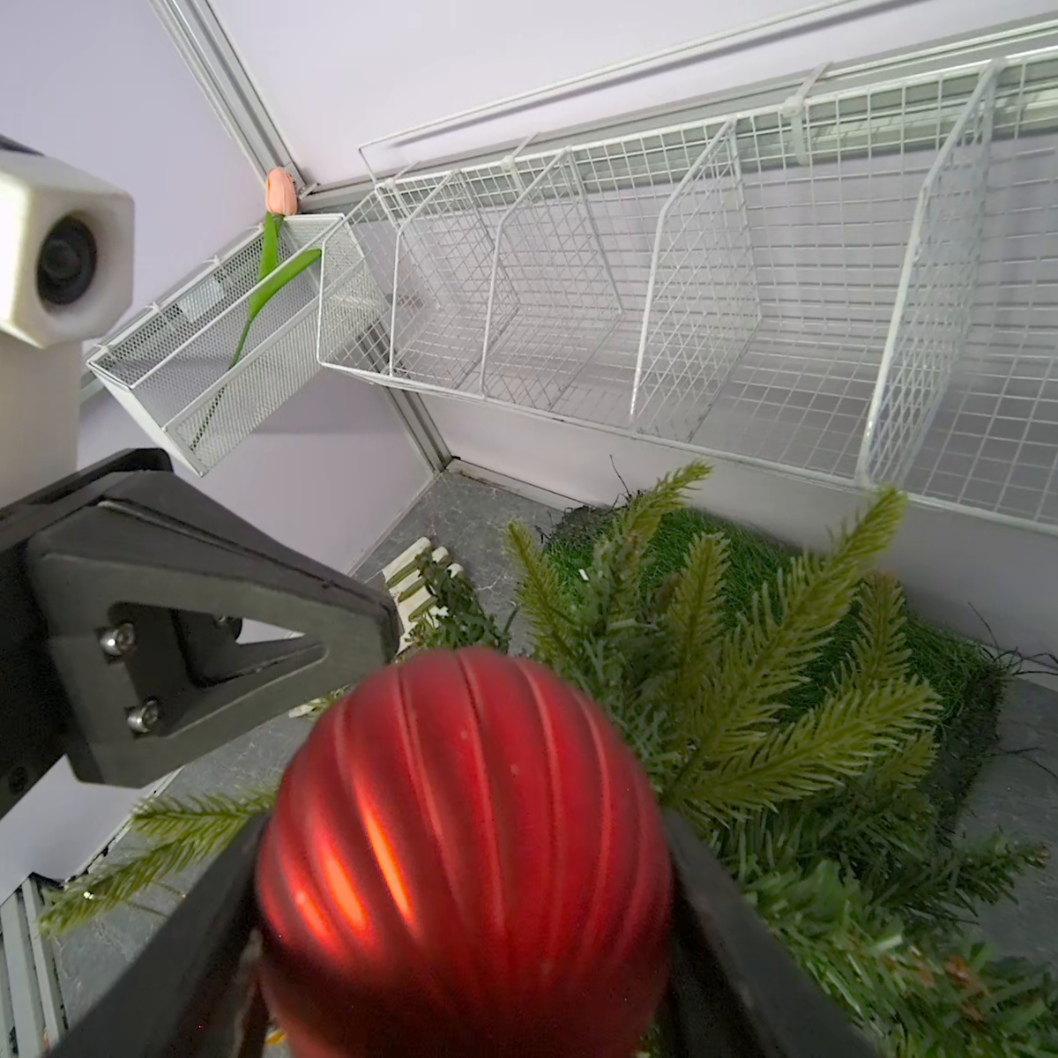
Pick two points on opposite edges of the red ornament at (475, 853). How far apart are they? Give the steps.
Actual span ≈ 4.9 cm
Edges: (259, 853), (666, 853)
Apparent span = 666 - 259 = 407 px
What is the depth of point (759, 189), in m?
0.337
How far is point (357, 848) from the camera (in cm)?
6.6
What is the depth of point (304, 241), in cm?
65.6
